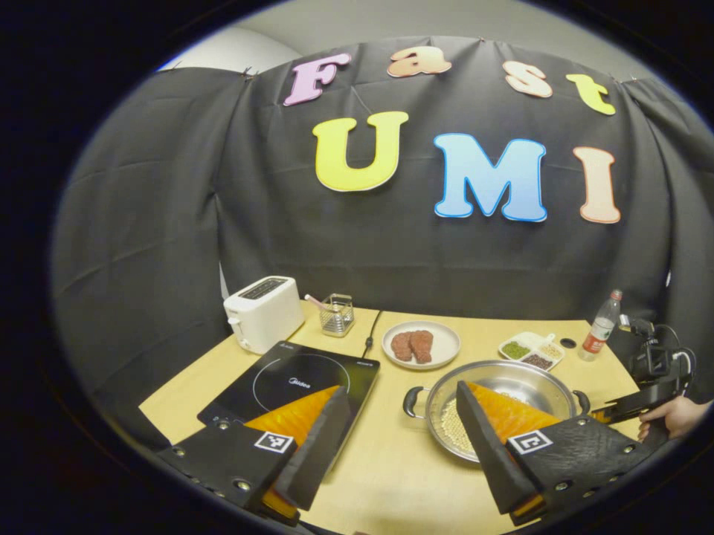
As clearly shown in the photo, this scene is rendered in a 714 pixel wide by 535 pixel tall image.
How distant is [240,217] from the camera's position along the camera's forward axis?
0.984m

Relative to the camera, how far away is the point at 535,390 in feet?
1.093

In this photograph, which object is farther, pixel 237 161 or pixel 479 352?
pixel 237 161

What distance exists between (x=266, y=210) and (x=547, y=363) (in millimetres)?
1157

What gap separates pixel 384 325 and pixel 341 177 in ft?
1.969

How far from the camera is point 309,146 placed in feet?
2.620

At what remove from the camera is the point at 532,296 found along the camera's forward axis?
2.258ft

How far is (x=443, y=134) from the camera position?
2.096 ft

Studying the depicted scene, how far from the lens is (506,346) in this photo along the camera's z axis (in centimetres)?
54.4

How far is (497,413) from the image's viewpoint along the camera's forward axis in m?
0.090

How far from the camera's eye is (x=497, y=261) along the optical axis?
0.701 meters

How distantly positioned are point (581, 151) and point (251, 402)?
129.5 cm

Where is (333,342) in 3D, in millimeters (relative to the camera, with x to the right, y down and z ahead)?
(-77, 252, 680)

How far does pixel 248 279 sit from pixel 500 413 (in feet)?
3.669

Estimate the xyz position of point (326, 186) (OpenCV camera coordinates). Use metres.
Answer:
(-0.123, -0.332, 0.823)

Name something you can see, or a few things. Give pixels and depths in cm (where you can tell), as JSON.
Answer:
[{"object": "wooden desk", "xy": [389, 468]}, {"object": "toaster", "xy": [262, 312], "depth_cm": 59.4}, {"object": "induction cooktop", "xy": [292, 383], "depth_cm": 44.3}]

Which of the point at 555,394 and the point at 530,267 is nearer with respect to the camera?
the point at 555,394

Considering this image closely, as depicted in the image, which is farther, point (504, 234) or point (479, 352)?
point (504, 234)
